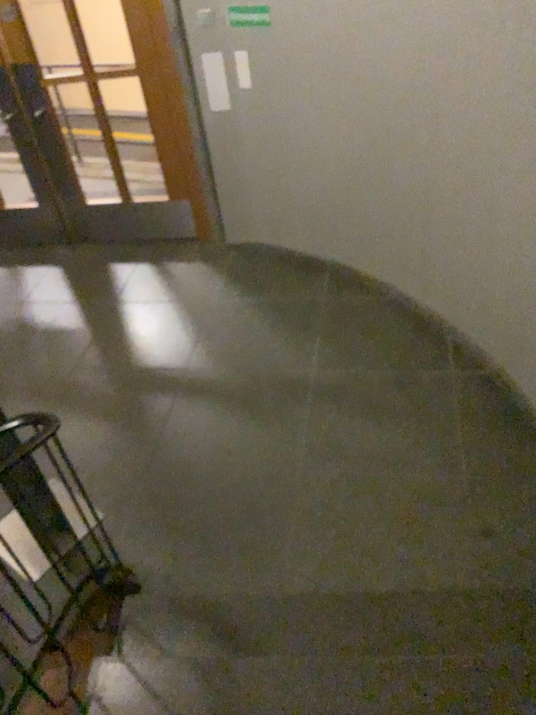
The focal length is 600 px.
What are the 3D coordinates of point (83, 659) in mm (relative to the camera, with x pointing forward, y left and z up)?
(2016, 612, -1035)

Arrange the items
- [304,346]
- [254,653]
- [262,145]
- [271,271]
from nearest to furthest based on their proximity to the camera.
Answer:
[254,653]
[304,346]
[262,145]
[271,271]

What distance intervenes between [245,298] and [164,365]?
743 millimetres

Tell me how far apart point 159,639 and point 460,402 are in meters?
1.74

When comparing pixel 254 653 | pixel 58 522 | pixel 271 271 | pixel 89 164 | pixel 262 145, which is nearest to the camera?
pixel 254 653

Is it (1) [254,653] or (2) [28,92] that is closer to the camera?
(1) [254,653]

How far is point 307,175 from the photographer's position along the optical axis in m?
3.72

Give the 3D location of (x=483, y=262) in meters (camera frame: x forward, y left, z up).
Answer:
(2.84, -1.02, 0.41)

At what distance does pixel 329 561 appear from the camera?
7.77ft

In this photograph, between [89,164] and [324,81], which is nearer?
[324,81]

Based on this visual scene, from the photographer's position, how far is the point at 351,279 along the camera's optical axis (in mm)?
3859

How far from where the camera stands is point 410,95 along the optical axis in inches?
112

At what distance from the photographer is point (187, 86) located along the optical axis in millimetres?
3732

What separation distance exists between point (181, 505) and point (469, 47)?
2.28 m

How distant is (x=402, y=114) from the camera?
2.96 meters

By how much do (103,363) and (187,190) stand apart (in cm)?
149

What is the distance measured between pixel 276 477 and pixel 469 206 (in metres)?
1.54

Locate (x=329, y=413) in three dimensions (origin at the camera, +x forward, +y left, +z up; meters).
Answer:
(3.00, -0.31, -0.32)

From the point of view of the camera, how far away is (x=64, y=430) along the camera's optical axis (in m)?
3.06

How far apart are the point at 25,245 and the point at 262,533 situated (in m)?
3.34

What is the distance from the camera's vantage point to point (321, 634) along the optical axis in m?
2.01

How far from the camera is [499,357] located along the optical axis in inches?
116
